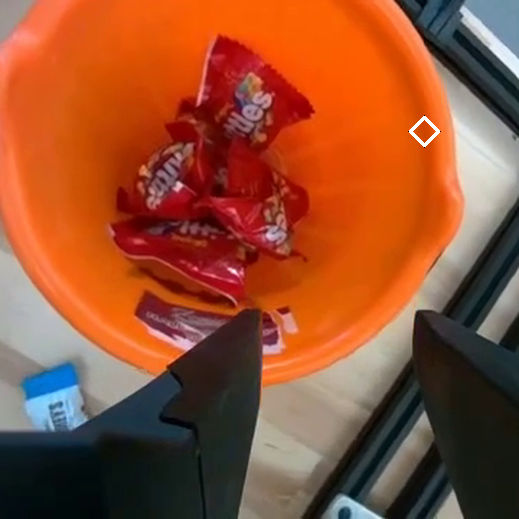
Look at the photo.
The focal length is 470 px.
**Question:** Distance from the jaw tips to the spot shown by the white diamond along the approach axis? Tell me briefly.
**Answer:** Still 101 mm.

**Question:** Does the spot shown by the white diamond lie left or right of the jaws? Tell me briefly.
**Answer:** Right, no doubt.

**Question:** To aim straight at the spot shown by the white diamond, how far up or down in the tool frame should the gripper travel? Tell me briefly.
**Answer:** It's 36 mm up.

